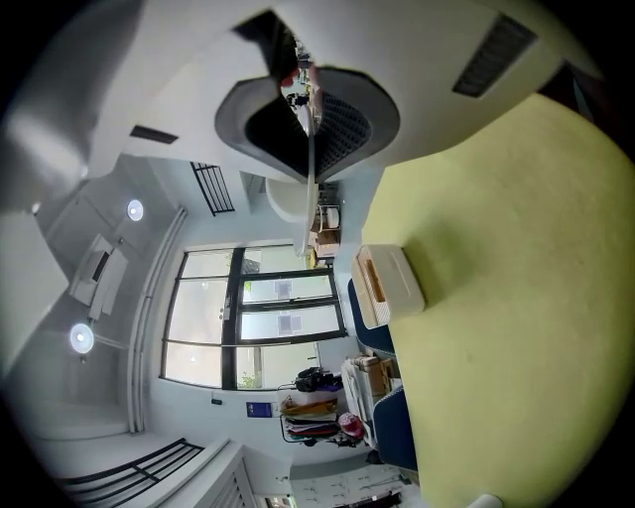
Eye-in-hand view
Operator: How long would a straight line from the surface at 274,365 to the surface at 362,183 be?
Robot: 12.2 feet.
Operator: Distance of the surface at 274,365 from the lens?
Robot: 8.6 feet.
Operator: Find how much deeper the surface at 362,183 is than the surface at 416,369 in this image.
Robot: 5.8 feet.
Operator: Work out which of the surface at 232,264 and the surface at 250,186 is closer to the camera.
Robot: The surface at 232,264.
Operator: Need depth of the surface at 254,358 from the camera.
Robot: 8.7 feet.
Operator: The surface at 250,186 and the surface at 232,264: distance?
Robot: 11.1 feet.
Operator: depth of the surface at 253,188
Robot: 17.7 feet.
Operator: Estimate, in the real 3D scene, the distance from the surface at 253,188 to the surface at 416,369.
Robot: 21.3 feet.
